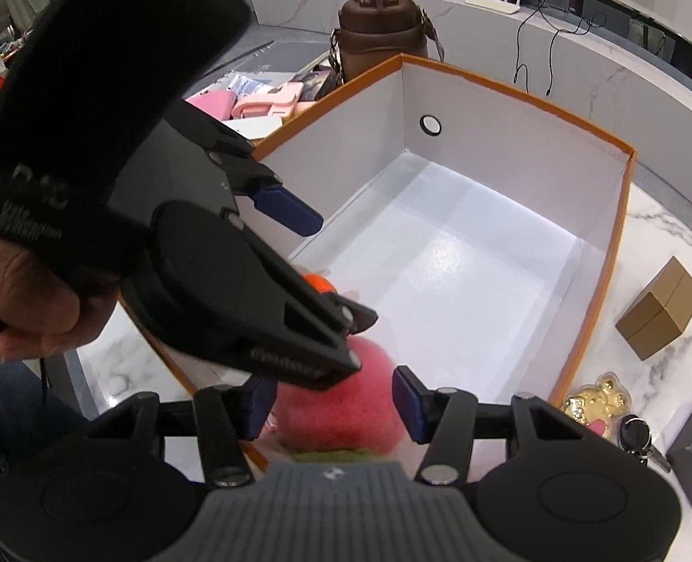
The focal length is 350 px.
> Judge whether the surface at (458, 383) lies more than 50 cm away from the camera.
no
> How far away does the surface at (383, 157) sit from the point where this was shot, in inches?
13.3 in
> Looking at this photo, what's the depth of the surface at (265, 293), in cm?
9.9 cm
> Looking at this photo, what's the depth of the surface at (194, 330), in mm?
78 mm
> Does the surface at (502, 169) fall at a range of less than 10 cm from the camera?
no
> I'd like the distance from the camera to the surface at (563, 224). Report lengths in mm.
283 mm
